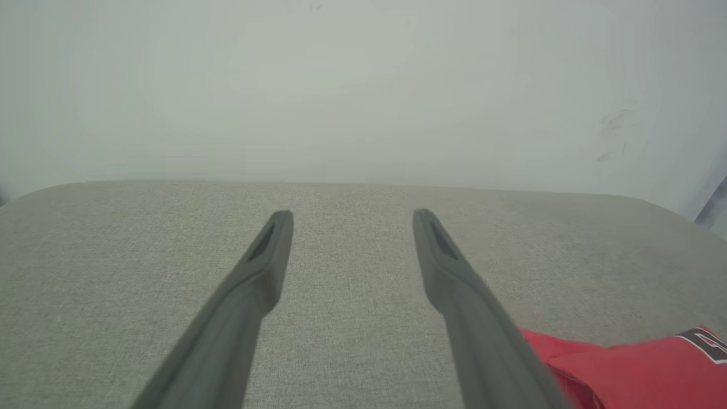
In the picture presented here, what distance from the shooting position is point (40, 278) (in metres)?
0.255

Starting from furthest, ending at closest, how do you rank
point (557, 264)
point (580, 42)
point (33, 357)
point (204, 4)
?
1. point (580, 42)
2. point (204, 4)
3. point (557, 264)
4. point (33, 357)

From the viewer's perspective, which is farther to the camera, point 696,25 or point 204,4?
point 696,25

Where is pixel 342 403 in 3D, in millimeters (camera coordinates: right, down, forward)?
(-14, 128, 198)

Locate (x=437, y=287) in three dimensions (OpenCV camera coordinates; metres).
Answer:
(0.019, 0.022, 0.082)

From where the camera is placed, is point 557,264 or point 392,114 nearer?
point 557,264

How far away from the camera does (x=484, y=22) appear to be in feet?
1.869

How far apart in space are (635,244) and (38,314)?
0.645 metres

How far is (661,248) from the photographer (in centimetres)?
40.3

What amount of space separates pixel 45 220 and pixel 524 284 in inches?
20.70

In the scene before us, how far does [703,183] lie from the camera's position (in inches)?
35.47

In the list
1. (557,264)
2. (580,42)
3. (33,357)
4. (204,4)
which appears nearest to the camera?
(33,357)

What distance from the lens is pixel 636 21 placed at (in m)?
0.614

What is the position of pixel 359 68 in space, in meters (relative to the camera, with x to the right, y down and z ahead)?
(-0.007, -0.263, 0.579)

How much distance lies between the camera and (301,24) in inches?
20.79

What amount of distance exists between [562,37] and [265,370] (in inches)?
30.43

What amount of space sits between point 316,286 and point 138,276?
0.512 ft

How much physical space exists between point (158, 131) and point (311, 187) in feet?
1.202

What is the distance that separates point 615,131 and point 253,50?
86.3 cm

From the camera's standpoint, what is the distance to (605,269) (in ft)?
1.132

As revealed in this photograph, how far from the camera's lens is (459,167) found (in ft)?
2.363

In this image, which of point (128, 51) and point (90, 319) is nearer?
point (90, 319)

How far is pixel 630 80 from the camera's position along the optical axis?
26.80 inches
